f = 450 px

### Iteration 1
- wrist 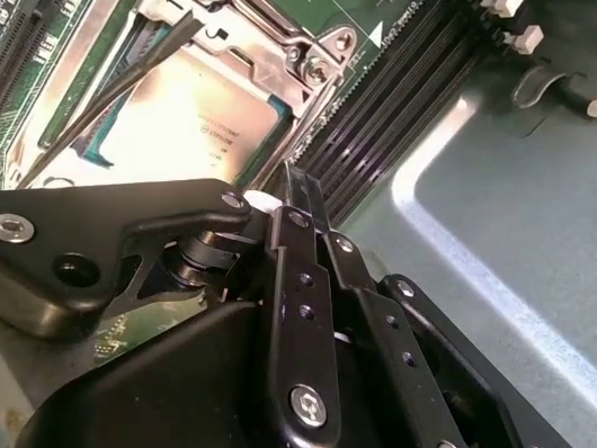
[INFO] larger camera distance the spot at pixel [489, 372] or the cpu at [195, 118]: the cpu at [195, 118]
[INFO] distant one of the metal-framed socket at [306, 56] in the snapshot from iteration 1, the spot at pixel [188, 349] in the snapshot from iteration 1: the metal-framed socket at [306, 56] in the snapshot from iteration 1

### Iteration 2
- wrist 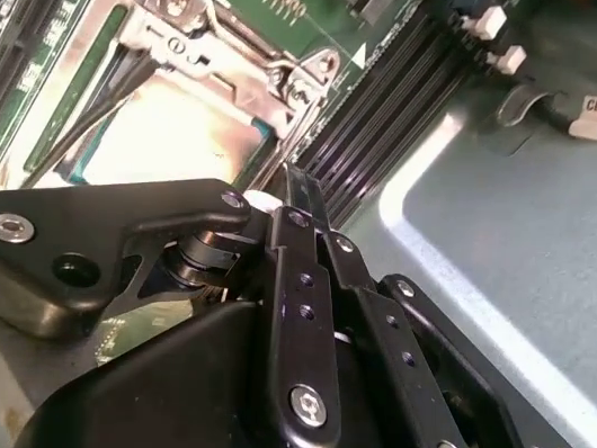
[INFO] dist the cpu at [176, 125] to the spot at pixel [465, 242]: 110 mm
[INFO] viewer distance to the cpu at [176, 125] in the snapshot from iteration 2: 122 mm
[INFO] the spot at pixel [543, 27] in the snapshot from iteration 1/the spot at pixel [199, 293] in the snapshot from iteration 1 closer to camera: the spot at pixel [199, 293] in the snapshot from iteration 1
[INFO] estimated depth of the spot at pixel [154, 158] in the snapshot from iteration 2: 125 mm
